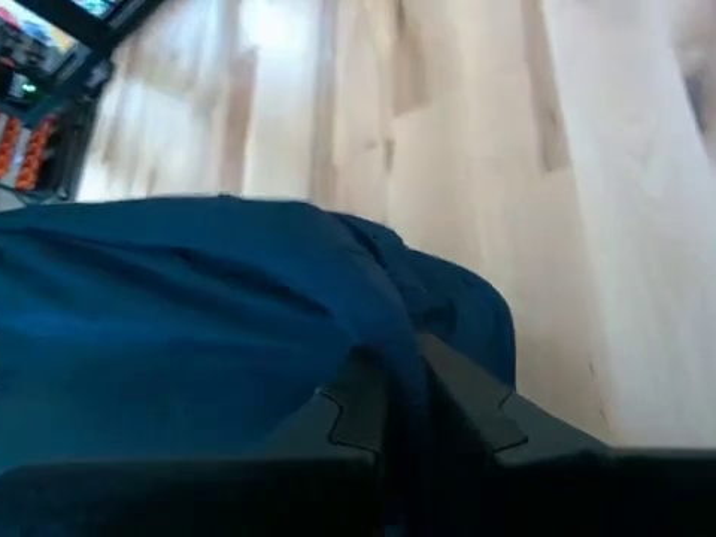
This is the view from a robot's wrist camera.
### Tell me the distance from the viewpoint to pixel (361, 428). In meters, please.
0.062 m

### How far apart, point to point, are pixel (294, 81) and pixel (655, 24) in meters?
0.222 m

### camera distance: pixel (655, 24) less than pixel (319, 45)?
yes

### the camera and pixel (540, 38) more than 0.095 m apart?
yes

### Give the depth of pixel (294, 81) relative to the camera. In meters, please.
0.339 m

### Is pixel (252, 49) at less than 0.2 m from the camera?
no

### From where this photo was taken, how far away is pixel (521, 199) in meters?
0.207 m

